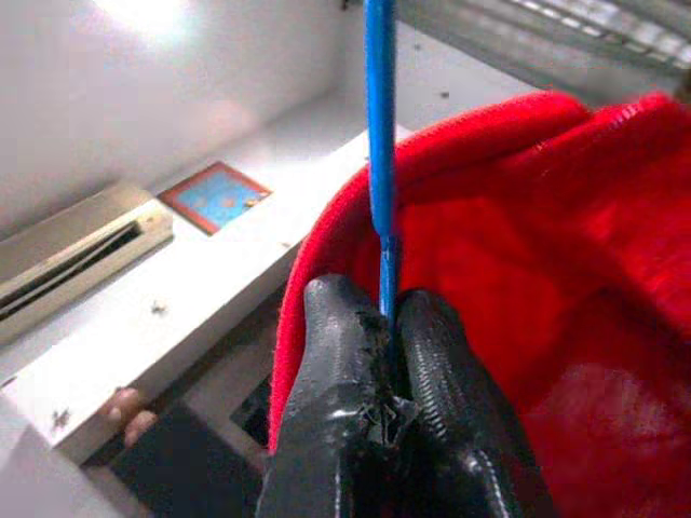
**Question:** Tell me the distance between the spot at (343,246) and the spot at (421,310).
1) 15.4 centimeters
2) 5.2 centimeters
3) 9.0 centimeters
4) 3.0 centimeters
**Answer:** 4) 3.0 centimeters

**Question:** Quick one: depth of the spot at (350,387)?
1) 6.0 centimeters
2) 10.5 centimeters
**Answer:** 1) 6.0 centimeters

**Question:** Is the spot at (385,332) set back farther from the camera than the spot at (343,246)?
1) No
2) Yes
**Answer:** 1) No

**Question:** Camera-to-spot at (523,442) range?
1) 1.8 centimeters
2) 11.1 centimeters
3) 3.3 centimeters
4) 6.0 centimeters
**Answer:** 4) 6.0 centimeters

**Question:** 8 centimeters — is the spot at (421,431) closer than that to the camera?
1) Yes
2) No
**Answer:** 1) Yes

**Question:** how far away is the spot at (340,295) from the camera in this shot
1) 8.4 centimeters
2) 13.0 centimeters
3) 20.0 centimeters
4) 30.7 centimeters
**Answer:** 1) 8.4 centimeters

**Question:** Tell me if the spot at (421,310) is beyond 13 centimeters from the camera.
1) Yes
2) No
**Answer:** 2) No

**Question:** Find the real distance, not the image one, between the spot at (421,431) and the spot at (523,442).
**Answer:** 1.4 centimeters

